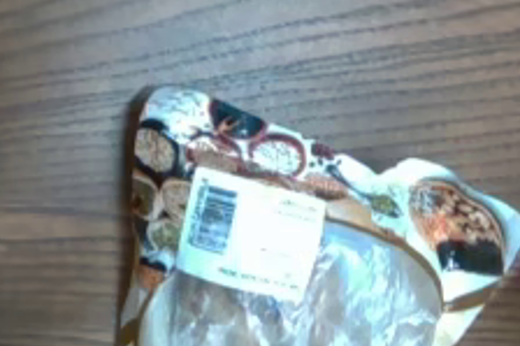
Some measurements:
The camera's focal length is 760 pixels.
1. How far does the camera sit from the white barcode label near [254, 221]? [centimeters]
27.1
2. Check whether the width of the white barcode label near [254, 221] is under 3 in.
Yes.
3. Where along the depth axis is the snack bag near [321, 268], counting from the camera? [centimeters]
27.2
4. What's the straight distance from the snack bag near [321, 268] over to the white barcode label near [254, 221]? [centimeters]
3.0
